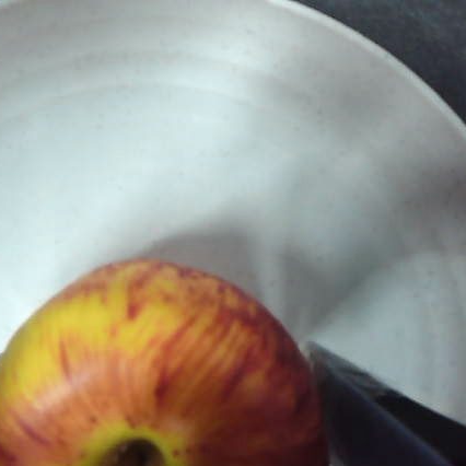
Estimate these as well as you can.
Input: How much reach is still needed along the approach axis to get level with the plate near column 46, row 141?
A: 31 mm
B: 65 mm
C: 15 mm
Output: A
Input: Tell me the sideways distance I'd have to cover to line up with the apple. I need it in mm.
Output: 3 mm left
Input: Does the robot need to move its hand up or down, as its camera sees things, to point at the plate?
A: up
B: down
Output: A
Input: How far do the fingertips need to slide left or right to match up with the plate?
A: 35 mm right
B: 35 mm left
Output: B
